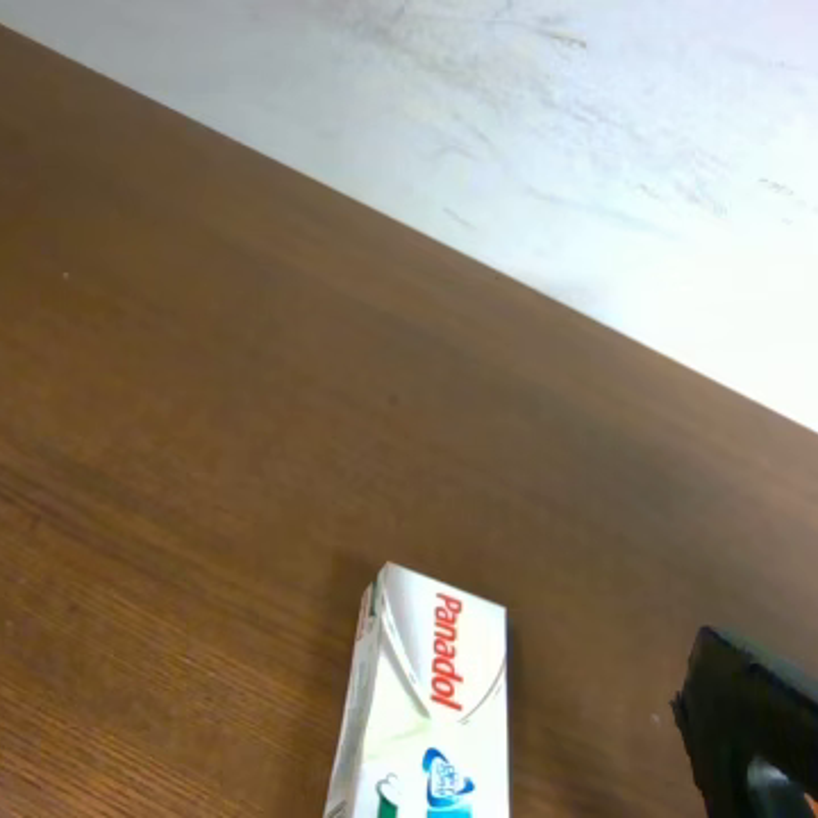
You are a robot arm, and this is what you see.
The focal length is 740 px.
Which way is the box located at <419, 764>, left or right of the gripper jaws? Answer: right
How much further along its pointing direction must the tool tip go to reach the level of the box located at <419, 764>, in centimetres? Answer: 8.2
